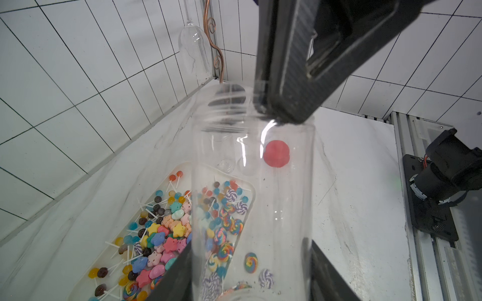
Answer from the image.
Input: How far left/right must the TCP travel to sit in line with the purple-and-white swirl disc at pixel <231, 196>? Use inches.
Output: 0.3 inches left
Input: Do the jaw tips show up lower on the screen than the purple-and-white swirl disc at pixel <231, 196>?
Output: yes
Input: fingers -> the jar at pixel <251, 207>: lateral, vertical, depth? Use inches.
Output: 0.0 inches right, 1.6 inches up, 0.5 inches back
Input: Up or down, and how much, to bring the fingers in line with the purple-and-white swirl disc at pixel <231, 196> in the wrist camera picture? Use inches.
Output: 1.8 inches up
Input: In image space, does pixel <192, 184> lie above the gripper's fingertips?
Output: yes
